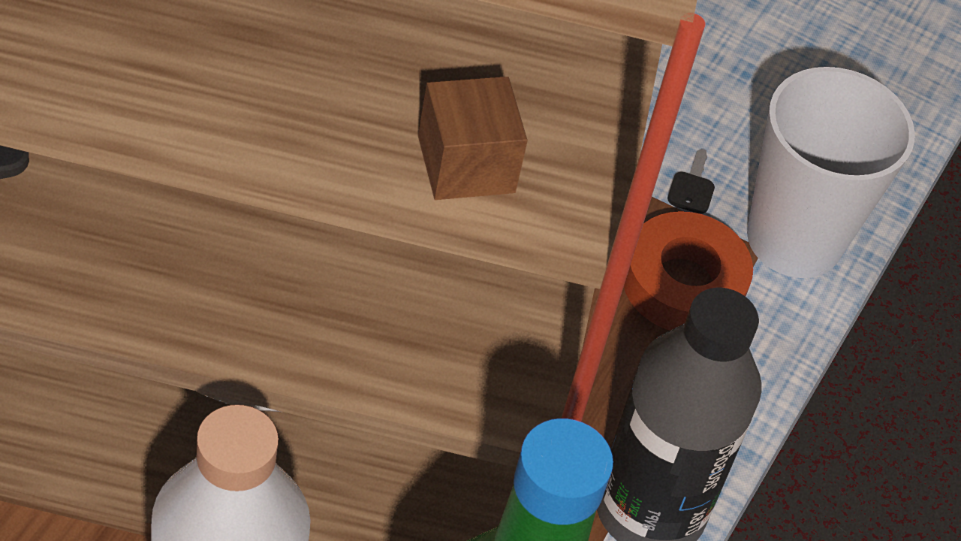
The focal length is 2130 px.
Which is closer to where the photo was taken from, the key at x=692, y=187 or the cube at x=471, y=137?
=> The closer one is the cube.
Which sits in front relative to the camera, point x=667, y=51 or the bottle at x=684, y=422?
=> Closer: the bottle at x=684, y=422
Can you tell how far point x=100, y=178 is from the camera?
=> Close to 36.7 inches.
Next: point x=747, y=425 or point x=665, y=164, which is closer to the camera?
=> Looks like point x=747, y=425.
Estimate how far from the lens point x=504, y=473 is.
=> Estimated at 40.3 inches.
